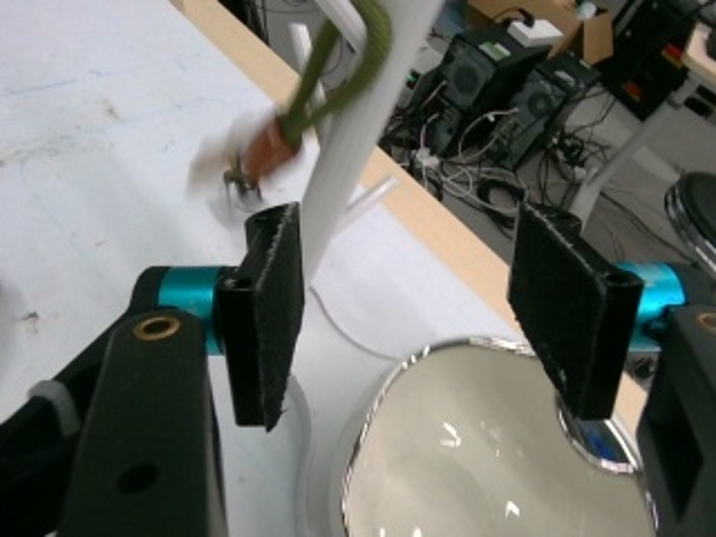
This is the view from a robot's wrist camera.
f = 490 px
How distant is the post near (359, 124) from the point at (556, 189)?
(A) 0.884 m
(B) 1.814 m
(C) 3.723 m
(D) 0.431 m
B
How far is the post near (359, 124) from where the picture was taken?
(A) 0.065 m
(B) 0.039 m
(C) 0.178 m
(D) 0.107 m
C
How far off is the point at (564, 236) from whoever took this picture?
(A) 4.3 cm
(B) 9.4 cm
B
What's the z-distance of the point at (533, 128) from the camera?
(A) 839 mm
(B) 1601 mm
B
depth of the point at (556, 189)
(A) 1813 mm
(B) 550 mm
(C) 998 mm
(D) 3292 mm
A
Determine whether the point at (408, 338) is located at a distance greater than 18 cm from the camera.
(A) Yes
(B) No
A
